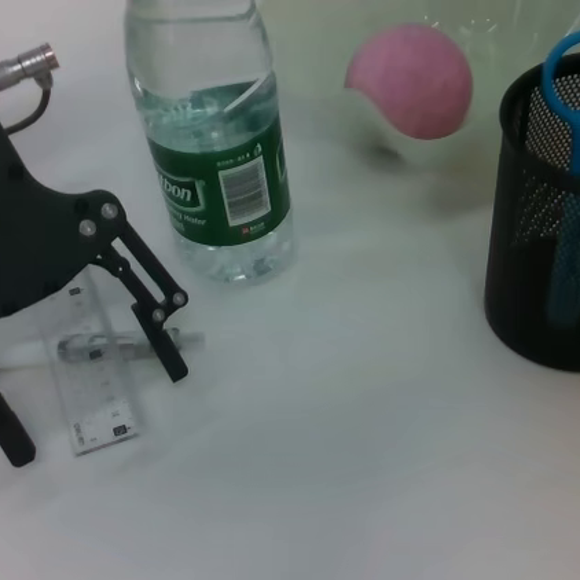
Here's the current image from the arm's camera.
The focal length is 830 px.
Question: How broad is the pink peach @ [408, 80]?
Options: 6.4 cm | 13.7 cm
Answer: 6.4 cm

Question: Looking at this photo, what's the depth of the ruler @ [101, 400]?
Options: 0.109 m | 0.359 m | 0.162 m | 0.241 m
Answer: 0.359 m

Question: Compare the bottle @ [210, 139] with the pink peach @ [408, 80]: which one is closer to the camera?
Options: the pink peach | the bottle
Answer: the bottle

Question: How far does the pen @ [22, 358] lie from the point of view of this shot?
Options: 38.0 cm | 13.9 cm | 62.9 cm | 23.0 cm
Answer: 38.0 cm

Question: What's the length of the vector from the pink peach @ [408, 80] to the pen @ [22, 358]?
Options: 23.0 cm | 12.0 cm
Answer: 23.0 cm

